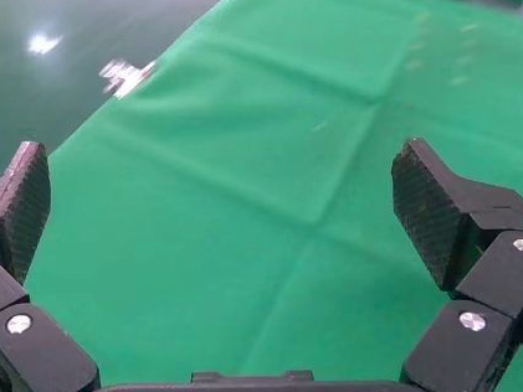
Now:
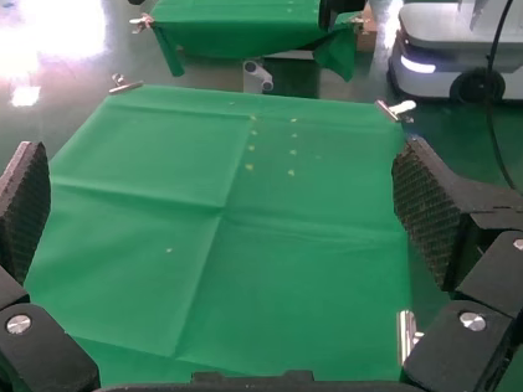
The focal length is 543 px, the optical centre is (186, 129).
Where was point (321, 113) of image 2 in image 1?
[497, 28]
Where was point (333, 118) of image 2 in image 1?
[512, 35]
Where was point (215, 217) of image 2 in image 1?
[371, 107]
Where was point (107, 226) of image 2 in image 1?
[258, 90]
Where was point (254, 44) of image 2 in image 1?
out of view
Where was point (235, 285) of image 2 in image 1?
[384, 177]
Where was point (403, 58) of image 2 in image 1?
out of view
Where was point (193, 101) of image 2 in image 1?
out of view
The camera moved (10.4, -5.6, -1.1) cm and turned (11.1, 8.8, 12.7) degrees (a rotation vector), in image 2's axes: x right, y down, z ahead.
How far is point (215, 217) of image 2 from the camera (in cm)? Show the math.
Match in image 1: (371, 107)
Lens distortion: small
Corrected for the turn = (371, 107) rotated by (-11.1, -8.8, -12.7) degrees = (285, 181)
Disparity in x = 285 - 215 = 70 px
Pixels from centre = 285 - 186 = 99 px
Depth = (focal length · move right - pixels from centre · move ahead) / disparity = (543 · 10.4 - 99 · (-1.1)) / 70 = (5647.2 - (-108.9)) / 70 = 5756.1 / 70 = 82.2 cm
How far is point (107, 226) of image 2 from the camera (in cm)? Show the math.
Match in image 1: (258, 90)
Lens distortion: small
Corrected for the turn = (258, 90) rotated by (-11.1, -8.8, -12.7) degrees = (176, 189)
Disparity in x = 176 - 107 = 69 px
Pixels from centre = 176 - 186 = -10 px
Depth = (focal length · move right - pixels from centre · move ahead) / disparity = (543 · 10.4 - (-10) · (-1.1)) / 69 = (5647.2 - 11) / 69 = 5636.2 / 69 = 81.7 cm
